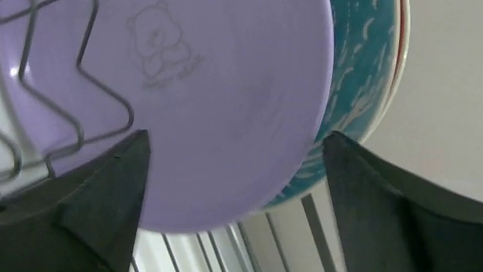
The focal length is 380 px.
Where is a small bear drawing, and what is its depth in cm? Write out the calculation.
Position in the image: (159, 49)
Endpoints: (139, 13), (171, 70)
Apparent size = √((171 − 139)² + (70 − 13)²) = 65 px
Actual size ≈ 3.5 cm
Depth = focal length × actual size ÷ apparent size = 380 × 3.5 ÷ 65 = 20.5 cm
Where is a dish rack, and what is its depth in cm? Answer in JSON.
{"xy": [238, 265], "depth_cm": 36.1}
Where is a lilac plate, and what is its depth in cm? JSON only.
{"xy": [212, 35], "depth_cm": 18.3}
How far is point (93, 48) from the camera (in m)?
0.211
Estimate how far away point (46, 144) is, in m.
0.223
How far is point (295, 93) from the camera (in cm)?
15.7
